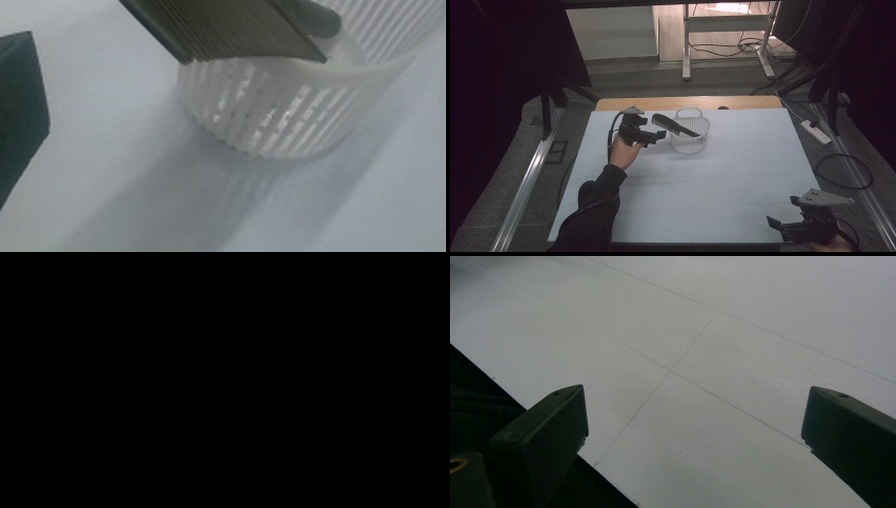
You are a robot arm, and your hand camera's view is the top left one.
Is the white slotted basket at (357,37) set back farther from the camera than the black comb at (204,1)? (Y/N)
Y
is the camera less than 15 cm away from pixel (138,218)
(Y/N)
N
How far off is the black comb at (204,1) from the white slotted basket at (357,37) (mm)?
About 179 mm apart.
